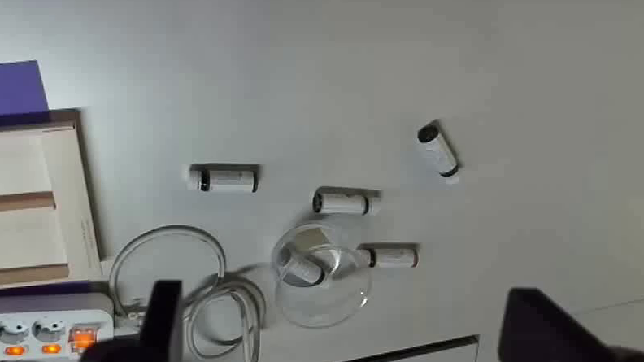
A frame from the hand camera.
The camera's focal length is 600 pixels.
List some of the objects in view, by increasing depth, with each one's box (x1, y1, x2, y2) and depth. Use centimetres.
1. white battery: [188, 167, 258, 193], 67.3 cm
2. white battery: [417, 120, 459, 183], 69.1 cm
3. white battery: [312, 190, 380, 215], 70.9 cm
4. white battery: [277, 246, 325, 286], 74.6 cm
5. white battery: [359, 246, 418, 268], 76.6 cm
6. clear plastic container: [272, 221, 372, 329], 76.8 cm

